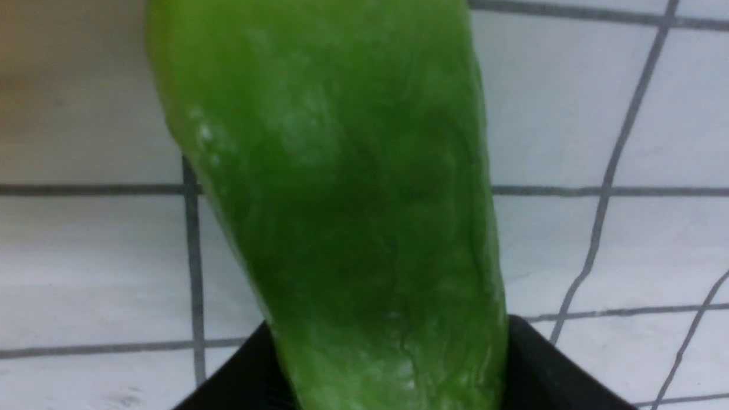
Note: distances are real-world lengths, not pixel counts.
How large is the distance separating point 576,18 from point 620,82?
20mm

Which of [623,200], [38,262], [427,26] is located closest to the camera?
[427,26]

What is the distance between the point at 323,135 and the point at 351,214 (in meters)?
0.012

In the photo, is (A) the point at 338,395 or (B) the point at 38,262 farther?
(B) the point at 38,262

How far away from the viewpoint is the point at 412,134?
76 millimetres

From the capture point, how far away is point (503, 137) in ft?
0.395

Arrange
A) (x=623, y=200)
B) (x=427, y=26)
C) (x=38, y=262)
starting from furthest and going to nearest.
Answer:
1. (x=623, y=200)
2. (x=38, y=262)
3. (x=427, y=26)

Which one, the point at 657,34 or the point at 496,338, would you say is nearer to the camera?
the point at 496,338

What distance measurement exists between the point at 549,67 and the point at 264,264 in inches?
2.98

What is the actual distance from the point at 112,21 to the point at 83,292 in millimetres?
57

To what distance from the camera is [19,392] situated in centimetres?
12.2

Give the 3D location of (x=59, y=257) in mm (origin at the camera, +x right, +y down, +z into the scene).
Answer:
(-62, 11, 110)

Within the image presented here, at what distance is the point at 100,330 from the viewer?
12.0 centimetres

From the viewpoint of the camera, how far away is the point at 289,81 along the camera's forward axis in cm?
7.2

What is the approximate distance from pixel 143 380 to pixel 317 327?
2.69 inches

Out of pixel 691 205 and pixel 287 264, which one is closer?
pixel 287 264

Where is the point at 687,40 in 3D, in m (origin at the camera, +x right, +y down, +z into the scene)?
(0.073, -0.037, 0.120)

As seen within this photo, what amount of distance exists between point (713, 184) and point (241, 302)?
126 mm

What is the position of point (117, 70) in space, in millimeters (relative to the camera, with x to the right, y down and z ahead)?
(-44, -24, 96)

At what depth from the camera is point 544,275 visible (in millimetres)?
143

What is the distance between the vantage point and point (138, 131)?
10.2 centimetres

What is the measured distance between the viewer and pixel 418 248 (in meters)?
0.080

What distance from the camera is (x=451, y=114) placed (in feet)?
0.256
